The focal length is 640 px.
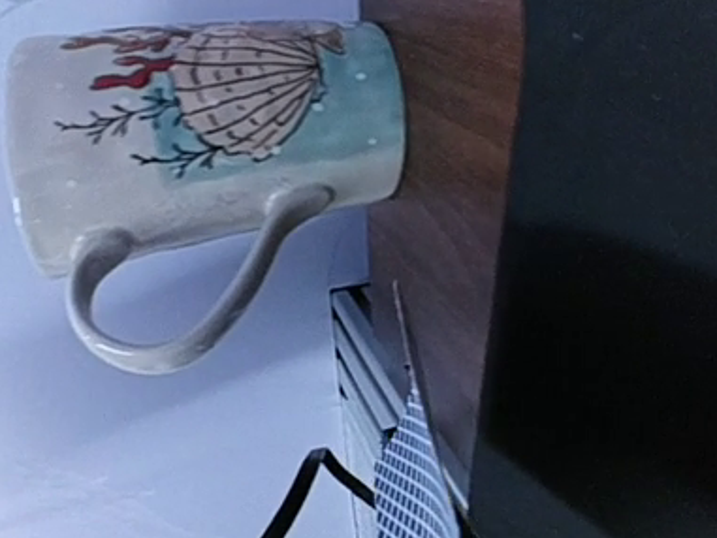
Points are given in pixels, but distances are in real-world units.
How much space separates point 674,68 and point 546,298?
0.212 feet

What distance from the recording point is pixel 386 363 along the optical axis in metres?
0.31

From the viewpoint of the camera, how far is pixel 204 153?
20.3 cm

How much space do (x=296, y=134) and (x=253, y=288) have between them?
5.3 cm

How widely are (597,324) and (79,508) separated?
41.6cm

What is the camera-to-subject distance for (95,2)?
293 millimetres

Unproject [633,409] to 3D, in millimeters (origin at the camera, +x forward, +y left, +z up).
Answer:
(117, -54, -28)

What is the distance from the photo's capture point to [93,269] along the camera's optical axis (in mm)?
204

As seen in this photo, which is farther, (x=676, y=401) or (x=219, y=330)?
(x=219, y=330)

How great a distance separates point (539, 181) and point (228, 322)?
0.11m

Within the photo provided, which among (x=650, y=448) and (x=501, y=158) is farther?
(x=501, y=158)

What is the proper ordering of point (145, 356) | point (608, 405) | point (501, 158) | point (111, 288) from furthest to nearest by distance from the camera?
1. point (111, 288)
2. point (145, 356)
3. point (501, 158)
4. point (608, 405)

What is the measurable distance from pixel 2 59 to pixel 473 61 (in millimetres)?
258

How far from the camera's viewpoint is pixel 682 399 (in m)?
0.10

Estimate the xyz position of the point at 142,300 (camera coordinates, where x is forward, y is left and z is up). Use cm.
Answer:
(36.8, 13.0, -1.8)

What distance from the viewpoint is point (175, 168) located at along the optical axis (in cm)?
20.1

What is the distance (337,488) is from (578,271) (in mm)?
389

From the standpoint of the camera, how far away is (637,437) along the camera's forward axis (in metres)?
0.12

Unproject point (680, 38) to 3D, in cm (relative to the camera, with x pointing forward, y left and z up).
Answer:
(8.7, -4.9, 3.7)

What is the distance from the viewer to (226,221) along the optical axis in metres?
0.22

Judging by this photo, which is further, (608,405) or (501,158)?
(501,158)

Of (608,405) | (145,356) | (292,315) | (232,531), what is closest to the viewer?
(608,405)

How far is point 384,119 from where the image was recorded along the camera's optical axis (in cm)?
22.2
